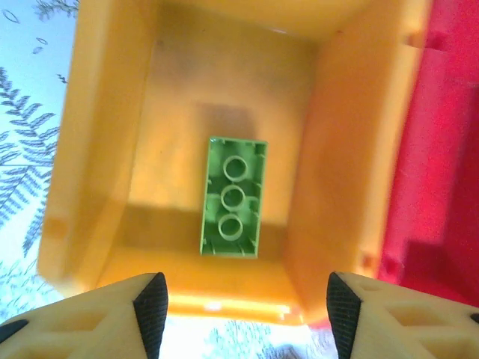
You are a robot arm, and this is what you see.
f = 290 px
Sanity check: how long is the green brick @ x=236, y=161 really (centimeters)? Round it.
Around 6cm, longest side.
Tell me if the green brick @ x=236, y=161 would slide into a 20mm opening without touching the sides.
No.
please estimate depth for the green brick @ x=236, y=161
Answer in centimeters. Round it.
I'd estimate 16cm.
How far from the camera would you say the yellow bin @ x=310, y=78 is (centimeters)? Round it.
Close to 18cm.
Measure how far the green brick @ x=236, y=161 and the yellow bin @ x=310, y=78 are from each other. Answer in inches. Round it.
They're about 3in apart.
